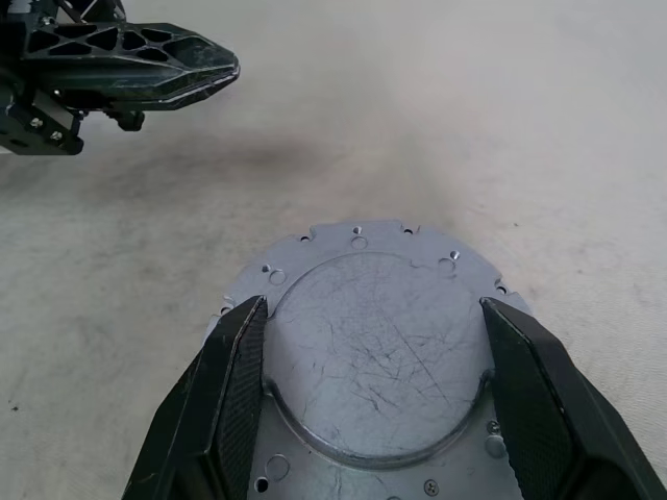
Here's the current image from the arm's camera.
in the picture how much farther away the spot at pixel (446, 126) is than the spot at pixel (581, 222)
Options: 111 millimetres | 55 millimetres | 27 millimetres
Answer:
55 millimetres
in the picture how much farther away the spot at pixel (369, 190) is than the spot at pixel (177, 36)
Options: 46 millimetres | 83 millimetres
Answer:
46 millimetres
in the picture how much farther away the spot at pixel (511, 284) is than the spot at pixel (363, 442)
Options: 33 millimetres | 300 millimetres | 143 millimetres | 68 millimetres
Answer:
68 millimetres
does the camera sit more than 40 millimetres from the spot at pixel (454, 474)
Options: Yes | No
Answer:
Yes
